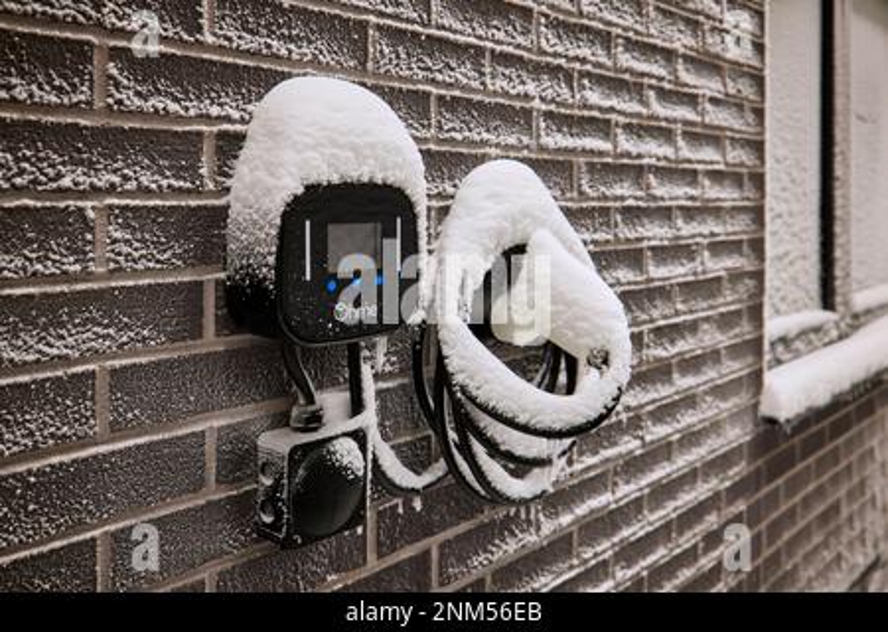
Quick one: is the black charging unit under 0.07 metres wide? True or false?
false
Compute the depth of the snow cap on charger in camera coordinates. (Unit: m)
1.24 metres
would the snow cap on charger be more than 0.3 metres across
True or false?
false
